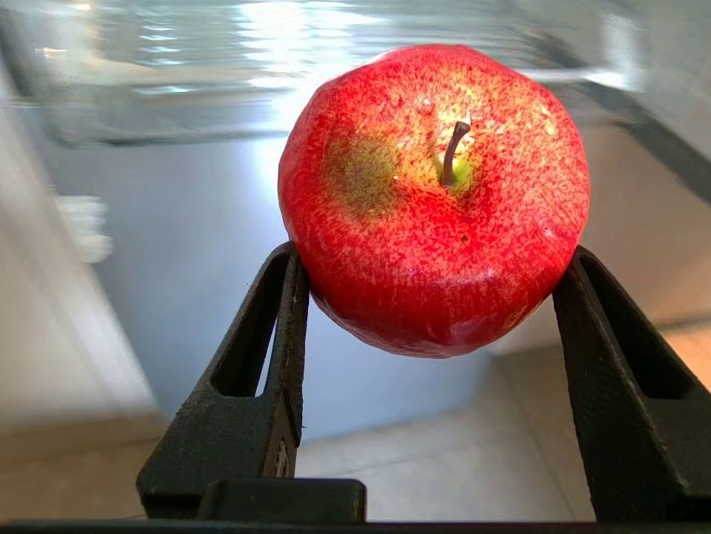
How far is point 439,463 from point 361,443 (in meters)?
0.174

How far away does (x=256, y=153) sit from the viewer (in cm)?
67.5

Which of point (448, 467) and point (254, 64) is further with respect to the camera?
point (448, 467)

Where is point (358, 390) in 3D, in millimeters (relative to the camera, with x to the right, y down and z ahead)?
(7, 291, 1128)

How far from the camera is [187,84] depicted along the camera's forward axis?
569 millimetres

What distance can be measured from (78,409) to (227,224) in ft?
1.348

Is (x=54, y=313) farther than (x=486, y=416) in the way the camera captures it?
No

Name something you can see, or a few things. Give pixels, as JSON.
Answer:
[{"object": "red apple", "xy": [435, 200]}]

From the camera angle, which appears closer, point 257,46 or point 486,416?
point 257,46

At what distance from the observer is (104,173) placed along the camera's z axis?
0.587 meters

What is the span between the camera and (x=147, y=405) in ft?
2.960

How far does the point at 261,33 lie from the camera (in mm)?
591

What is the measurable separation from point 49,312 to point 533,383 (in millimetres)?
1013

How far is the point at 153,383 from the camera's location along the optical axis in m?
0.873

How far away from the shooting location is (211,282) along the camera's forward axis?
0.786 metres

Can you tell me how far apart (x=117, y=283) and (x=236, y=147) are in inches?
10.12

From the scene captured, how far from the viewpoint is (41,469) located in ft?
3.249

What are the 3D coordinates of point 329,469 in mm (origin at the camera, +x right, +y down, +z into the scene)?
(-54, 422, 995)
